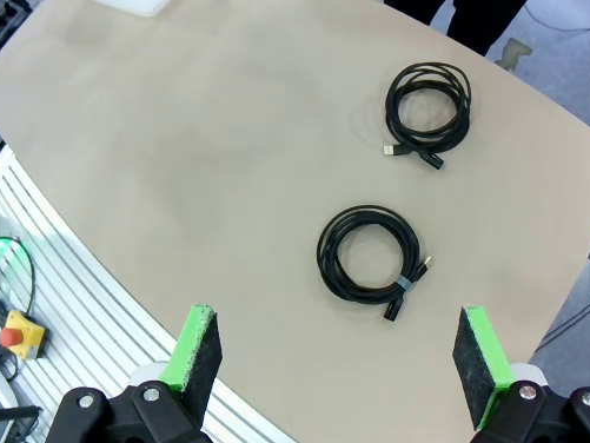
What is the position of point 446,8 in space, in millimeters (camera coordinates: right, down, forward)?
(656, -933, 1632)

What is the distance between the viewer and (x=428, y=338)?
503 millimetres

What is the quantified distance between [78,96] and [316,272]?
0.541 m

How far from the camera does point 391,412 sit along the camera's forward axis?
488 millimetres

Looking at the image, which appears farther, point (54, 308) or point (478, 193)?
point (54, 308)

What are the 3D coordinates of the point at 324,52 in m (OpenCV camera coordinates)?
(0.043, -0.261, 0.627)

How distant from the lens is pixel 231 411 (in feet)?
2.155

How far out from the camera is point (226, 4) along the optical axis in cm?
68.7

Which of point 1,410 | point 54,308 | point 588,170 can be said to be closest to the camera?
point 588,170

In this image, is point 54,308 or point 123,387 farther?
point 54,308

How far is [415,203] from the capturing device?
0.547 m

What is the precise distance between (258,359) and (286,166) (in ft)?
0.863

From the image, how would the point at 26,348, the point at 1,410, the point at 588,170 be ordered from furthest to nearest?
the point at 26,348, the point at 1,410, the point at 588,170

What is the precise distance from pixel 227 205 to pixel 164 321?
0.185 metres

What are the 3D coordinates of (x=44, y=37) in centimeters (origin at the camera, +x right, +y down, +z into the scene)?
(-56.0, -39.6, 76.7)

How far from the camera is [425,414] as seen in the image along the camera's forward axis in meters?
0.480

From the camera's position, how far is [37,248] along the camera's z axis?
0.808m

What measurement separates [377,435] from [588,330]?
1.185 meters

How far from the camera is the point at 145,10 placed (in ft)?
2.222

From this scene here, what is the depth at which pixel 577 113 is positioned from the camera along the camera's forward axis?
1.405 meters

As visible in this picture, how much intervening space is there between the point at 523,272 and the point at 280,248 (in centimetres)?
32.3

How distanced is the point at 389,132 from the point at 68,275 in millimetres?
662
